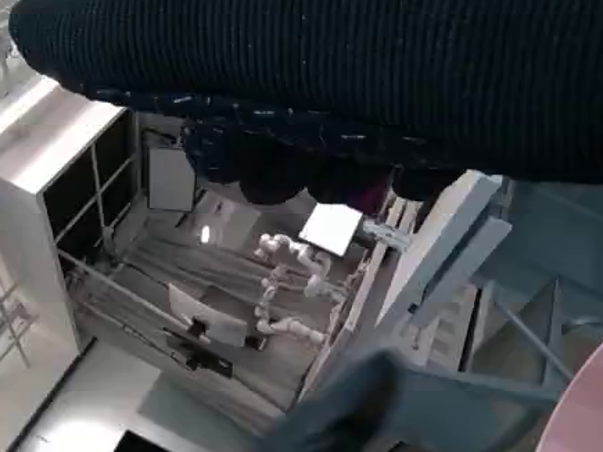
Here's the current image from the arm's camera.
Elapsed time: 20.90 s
Input: How far away does the point at (413, 50) sit from the point where this was shot?
Output: 8.0 cm
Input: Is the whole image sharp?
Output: No, parts of it are blurry, especially near the bottom.
Input: How far away from the viewer does the spot at pixel (259, 104) sit?
Output: 9.0 cm
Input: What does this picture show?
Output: A tilted view of a workspace with white robot arms and metal framing, partly blocked at the top by dark ribbed fabric.
Input: Is the spot at pixel (85, 13) nearer than 20 cm to the camera or not? Answer yes or no.
Output: Yes
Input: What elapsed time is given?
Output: 20.90 s
Input: Please determine whether the spot at pixel (528, 18) is closer to the camera than the spot at pixel (218, 142). Answer yes or no.
Output: Yes
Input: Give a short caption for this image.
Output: Robot arms seen beneath dark ribbed fabric
